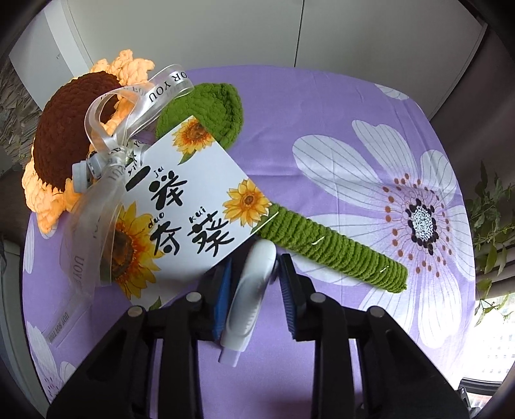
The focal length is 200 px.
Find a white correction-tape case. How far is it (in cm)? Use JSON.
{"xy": [248, 299], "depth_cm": 9.9}
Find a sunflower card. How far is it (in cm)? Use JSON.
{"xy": [190, 200], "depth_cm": 10.7}
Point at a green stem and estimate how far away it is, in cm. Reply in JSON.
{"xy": [337, 248], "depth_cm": 10.6}
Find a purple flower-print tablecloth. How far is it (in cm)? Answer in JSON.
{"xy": [322, 128], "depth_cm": 16.6}
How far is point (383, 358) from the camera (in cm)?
4.0
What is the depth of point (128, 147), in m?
0.107
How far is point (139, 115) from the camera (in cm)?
11.2
